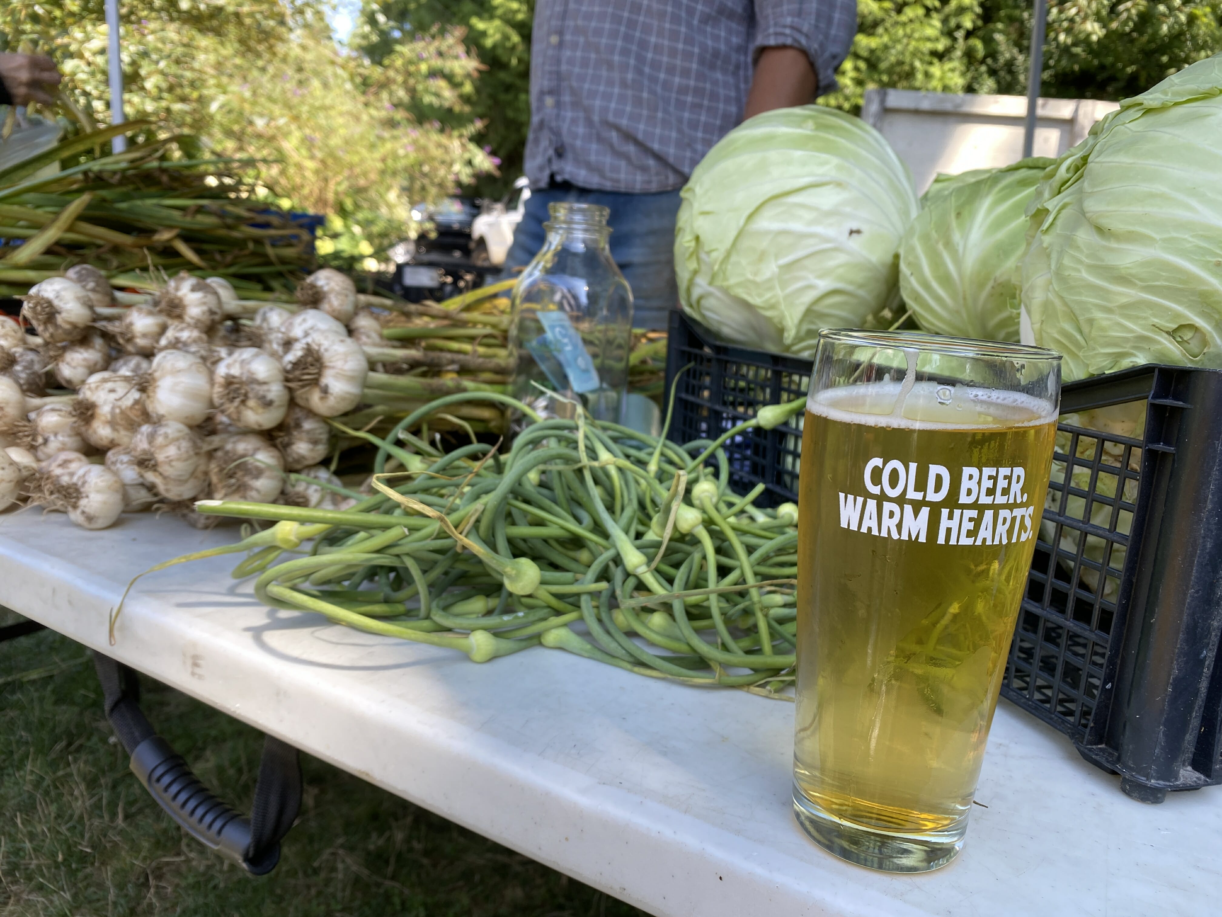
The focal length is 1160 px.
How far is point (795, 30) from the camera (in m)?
1.207
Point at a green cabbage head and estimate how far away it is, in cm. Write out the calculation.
Position in the image: (792, 227)
Edges: (709, 325), (877, 132)
Size in the image = √((877 − 709)² + (325 − 132)²) = 256 px
Actual size ≈ 17.0 cm
Distance from the camera = focal length × actual size ÷ size in the image = 1160 × 17.0 ÷ 256 = 77.0 cm
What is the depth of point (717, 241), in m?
0.788
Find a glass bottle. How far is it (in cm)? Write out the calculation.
Position in the image: (571, 318)
Edges: (568, 416), (576, 203)
Size in the image = √((576 − 568)² + (416 − 203)²) = 213 px
Actual size ≈ 16.2 cm
Distance from the camera = focal length × actual size ÷ size in the image = 1160 × 16.2 ÷ 213 = 88.2 cm
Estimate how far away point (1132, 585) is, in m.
0.481
